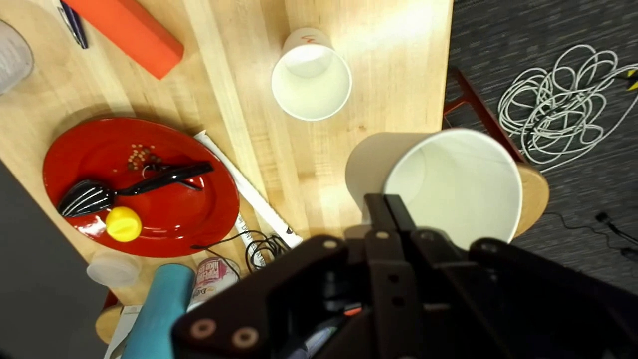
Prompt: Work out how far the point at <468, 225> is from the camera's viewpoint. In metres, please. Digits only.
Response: 0.214

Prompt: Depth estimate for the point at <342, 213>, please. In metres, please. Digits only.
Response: 0.590

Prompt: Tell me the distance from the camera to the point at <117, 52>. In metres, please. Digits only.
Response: 0.410

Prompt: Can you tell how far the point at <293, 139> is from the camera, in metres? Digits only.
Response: 0.496

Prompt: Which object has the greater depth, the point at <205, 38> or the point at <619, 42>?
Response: point at <619, 42>

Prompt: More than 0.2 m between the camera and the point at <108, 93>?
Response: yep

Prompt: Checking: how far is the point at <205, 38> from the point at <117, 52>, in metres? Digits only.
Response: 0.101

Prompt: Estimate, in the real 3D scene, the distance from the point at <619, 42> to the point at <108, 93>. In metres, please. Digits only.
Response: 1.913

